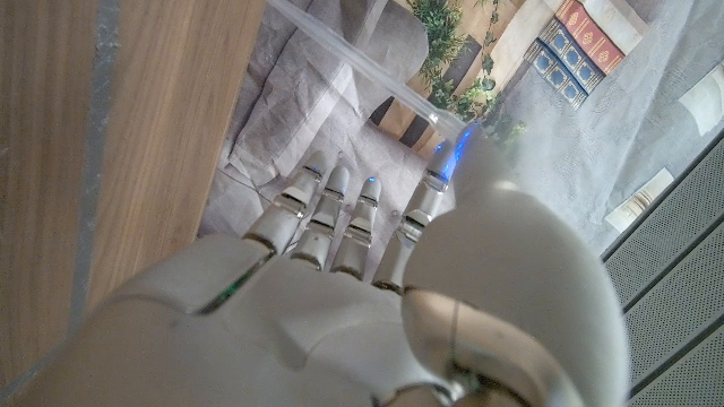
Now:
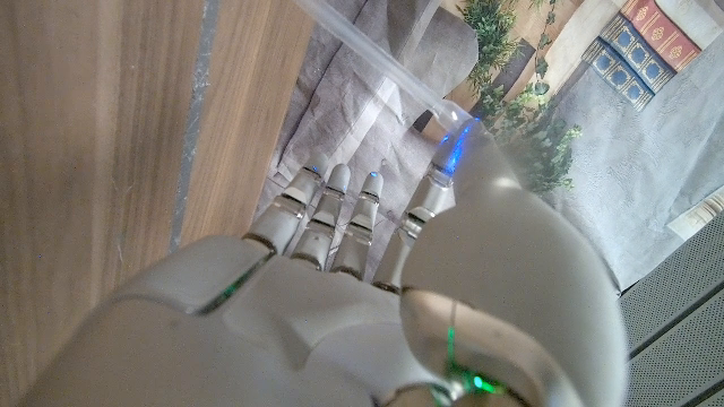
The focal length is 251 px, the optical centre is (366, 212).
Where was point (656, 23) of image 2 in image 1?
[586, 28]
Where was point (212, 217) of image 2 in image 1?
[142, 204]
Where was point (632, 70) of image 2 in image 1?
[568, 71]
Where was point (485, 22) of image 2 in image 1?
[434, 16]
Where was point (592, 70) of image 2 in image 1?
[533, 69]
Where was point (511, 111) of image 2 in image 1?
[462, 105]
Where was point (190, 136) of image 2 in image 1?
[98, 102]
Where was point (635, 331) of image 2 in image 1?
hidden
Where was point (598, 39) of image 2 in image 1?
[537, 40]
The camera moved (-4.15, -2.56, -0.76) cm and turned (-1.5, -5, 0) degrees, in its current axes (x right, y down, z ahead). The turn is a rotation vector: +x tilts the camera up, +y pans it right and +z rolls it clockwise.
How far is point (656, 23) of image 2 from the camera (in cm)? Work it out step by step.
Match in image 1: (586, 28)
Lens distortion: small, but non-square pixels can throw off triangulation
Depth by eye ≈ 37.9 cm
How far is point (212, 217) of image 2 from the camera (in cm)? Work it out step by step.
Match in image 1: (142, 204)
Lens distortion: small
With the camera's turn undone = (142, 204) rotated by (1.5, 5, 0) degrees = (178, 198)
Parallax in x = 178 − 212 = -34 px
Pixels from centre = 178 − 366 = -188 px
Depth = (focal length × move right − pixels from centre × move ahead) / parallax = (251 × (-4.15) − (-188) × (-0.76)) / (-34) = (-1041.65 − 142.88) / (-34) = -1184.53 / (-34) = 34.8 cm
